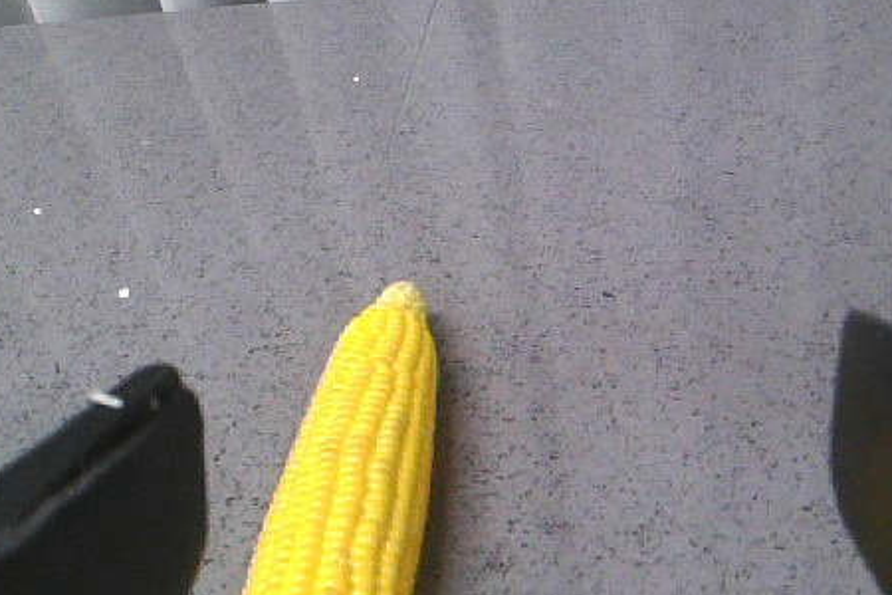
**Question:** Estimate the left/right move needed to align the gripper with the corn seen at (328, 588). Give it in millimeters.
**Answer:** 53 millimeters left

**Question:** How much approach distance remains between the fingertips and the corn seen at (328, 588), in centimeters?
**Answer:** 11.4 centimeters

